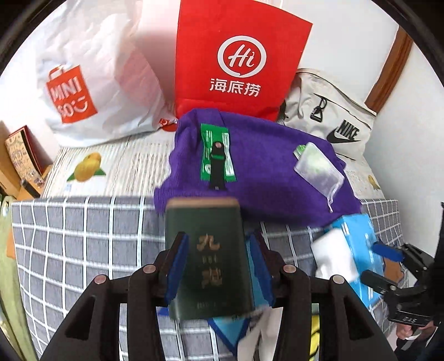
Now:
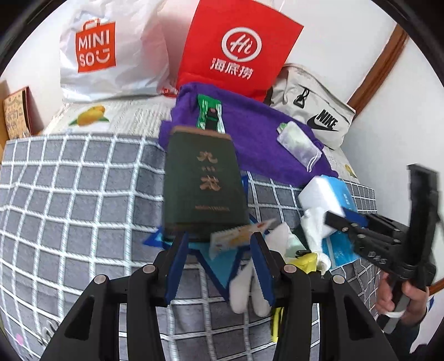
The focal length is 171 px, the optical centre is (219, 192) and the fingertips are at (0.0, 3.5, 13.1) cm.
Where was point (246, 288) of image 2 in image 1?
[253, 348]
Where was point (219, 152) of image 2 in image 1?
[222, 228]
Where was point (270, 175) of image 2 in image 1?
[286, 219]
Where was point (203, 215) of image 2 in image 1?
[207, 313]
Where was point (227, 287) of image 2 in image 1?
[235, 345]
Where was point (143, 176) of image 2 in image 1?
[148, 249]
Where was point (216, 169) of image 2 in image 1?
[218, 257]
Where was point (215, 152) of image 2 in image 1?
[217, 229]
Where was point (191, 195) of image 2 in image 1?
[194, 291]
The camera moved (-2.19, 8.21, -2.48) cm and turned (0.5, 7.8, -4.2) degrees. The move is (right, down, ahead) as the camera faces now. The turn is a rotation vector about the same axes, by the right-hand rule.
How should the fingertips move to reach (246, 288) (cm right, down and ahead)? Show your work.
Match in image 1: (253, 348)
Lens distortion: too large to triangulate
Estimated depth ~ 16.1 cm
Right of the camera ~ 2.9 cm
Down from the camera ~ 10.2 cm
From the fingertips = (right, down, depth) - fingertips = (2.9, 10.2, 16.1) - (0.0, 3.5, 13.1) = (2.9, 6.7, 3.0) cm
Would the fingertips close on that exact spot? no
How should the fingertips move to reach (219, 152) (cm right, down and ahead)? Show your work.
Match in image 1: (222, 228)
Lens distortion: small
Corrected for the turn = (222, 228) rotated by (-0.5, -7.8, 4.2) degrees = (196, 229)
Disparity in y = 229 - 152 = 77 px
Pixels from centre = 229 - 192 = 37 px
Depth = (focal length * move down - pixels from centre * move ahead) / disparity = (171 * 8.21 - 37 * (-2.48)) / 77 = (1403.91 - (-91.76)) / 77 = 1495.67 / 77 = 19.4 cm
Right of the camera = (x - centre x) * depth / focal length = (219 - 219) * 19.4 / 171 = 0.0 cm
Down from the camera = (y - centre y) * depth / focal length = (152 - 192) * 19.4 / 171 = -4.5 cm
From the fingertips = (right, down, depth) - fingertips = (0.0, -4.5, 19.4) - (0.0, 3.5, 13.1) = (0.0, -8.0, 6.3) cm
Would the fingertips close on that exact spot? no
